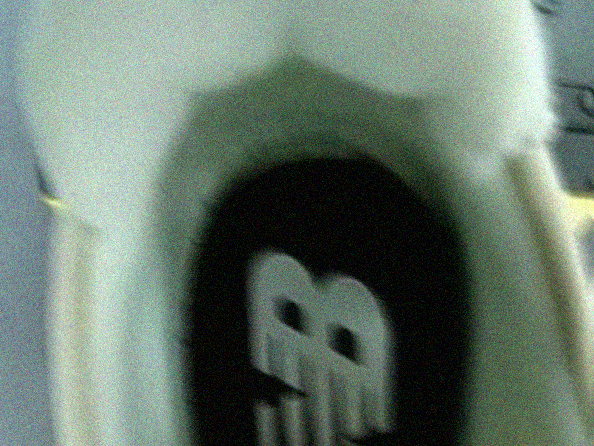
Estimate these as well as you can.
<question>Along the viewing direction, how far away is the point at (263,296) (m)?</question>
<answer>about 0.099 metres</answer>
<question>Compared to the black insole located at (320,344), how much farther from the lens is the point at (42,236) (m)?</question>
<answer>about 0.053 metres</answer>
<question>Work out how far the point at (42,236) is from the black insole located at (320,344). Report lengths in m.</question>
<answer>about 0.110 metres</answer>
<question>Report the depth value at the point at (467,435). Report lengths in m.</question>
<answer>about 0.091 metres</answer>
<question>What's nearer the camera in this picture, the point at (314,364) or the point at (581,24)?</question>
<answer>the point at (581,24)</answer>
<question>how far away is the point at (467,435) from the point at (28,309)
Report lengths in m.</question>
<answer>about 0.143 metres</answer>
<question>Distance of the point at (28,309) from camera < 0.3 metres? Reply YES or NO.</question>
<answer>YES</answer>
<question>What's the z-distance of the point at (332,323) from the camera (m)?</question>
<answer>about 0.097 metres</answer>
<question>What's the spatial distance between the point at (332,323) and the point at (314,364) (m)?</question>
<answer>about 0.010 metres</answer>
